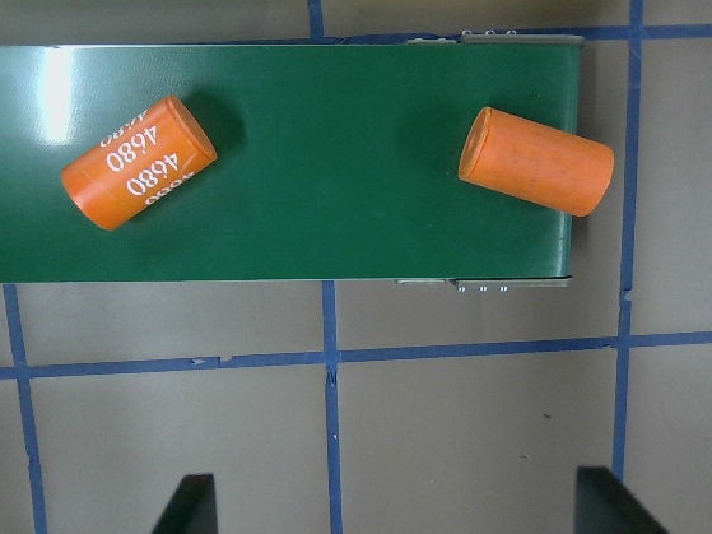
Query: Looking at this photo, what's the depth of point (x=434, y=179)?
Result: about 39.1 cm
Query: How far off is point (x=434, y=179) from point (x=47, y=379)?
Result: about 34.3 cm
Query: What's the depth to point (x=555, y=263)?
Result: about 40.2 cm
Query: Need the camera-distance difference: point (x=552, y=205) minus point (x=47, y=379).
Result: about -9.0 cm
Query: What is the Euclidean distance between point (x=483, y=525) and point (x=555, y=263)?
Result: about 25.2 cm
